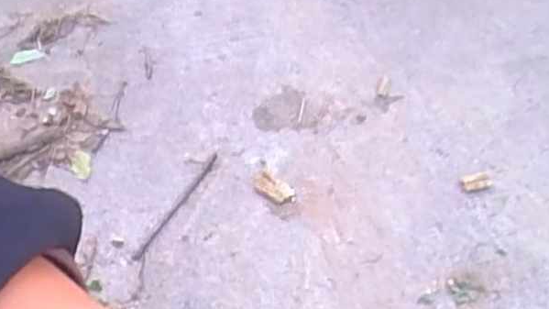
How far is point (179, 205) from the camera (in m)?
0.87
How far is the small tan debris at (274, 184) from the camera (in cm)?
87.5
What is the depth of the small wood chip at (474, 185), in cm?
83.9
